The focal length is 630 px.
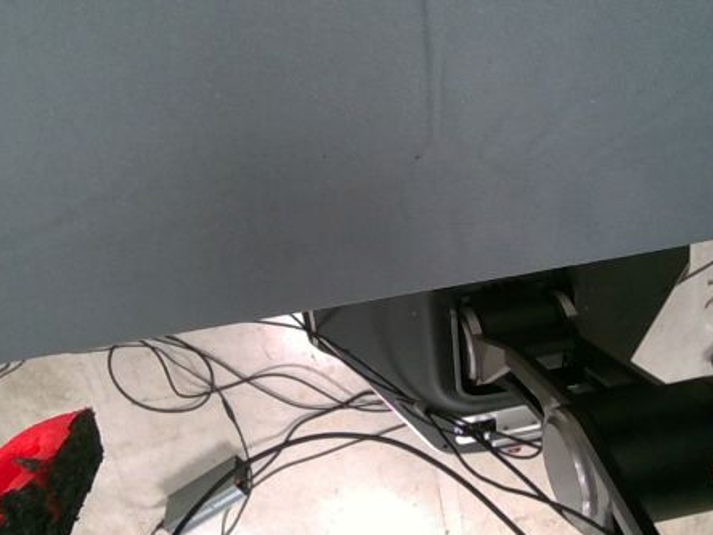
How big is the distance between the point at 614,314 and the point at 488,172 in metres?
0.898

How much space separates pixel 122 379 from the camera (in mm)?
1464

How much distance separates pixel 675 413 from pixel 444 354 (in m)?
0.462

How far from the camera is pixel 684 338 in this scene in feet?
5.253

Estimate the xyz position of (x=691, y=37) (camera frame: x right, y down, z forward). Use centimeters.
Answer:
(14.7, -10.0, 27.7)

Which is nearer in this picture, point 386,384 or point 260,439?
point 386,384

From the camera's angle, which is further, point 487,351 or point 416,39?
point 487,351

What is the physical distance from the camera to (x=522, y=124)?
283 millimetres

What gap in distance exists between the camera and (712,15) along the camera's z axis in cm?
27.4

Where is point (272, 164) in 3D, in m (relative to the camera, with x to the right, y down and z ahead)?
(-0.037, -0.045, 0.275)

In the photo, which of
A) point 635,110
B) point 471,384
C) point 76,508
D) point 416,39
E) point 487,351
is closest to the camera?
point 76,508

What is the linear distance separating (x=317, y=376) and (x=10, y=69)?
1.316 meters

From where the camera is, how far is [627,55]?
0.276 meters

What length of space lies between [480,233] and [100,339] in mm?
190

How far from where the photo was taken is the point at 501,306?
1007 mm

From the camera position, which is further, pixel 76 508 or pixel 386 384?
pixel 386 384

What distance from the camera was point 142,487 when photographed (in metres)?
1.610

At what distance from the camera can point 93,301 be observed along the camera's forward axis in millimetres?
291

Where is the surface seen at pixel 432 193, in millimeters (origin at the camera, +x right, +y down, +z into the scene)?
(35, -34, 291)

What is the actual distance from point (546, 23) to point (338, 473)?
151.8cm

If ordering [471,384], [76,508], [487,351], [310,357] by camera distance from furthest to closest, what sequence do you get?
1. [310,357]
2. [471,384]
3. [487,351]
4. [76,508]

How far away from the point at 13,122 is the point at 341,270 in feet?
0.500

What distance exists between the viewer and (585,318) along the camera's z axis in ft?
3.506
